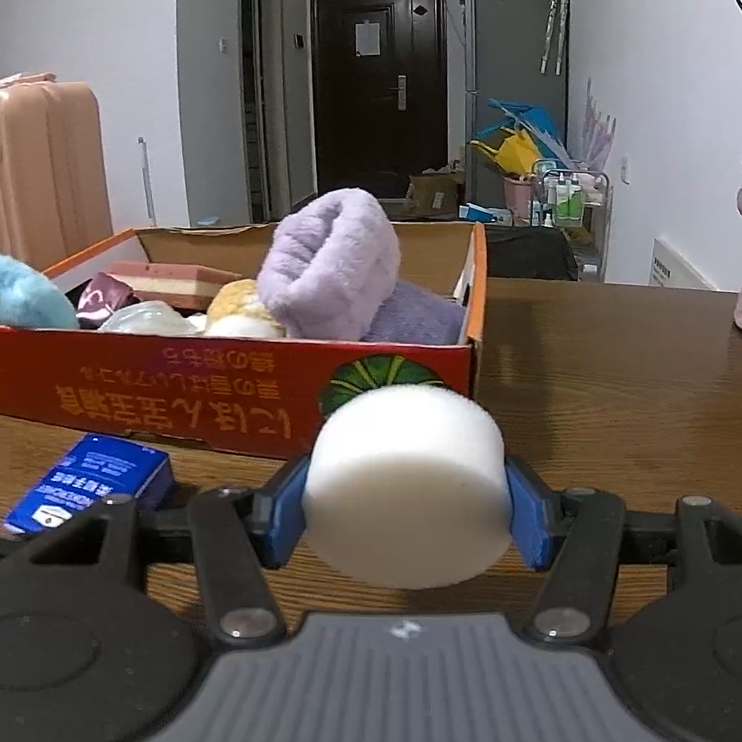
Judging by the image, how wide do you think the white foam cylinder is?
0.047 metres
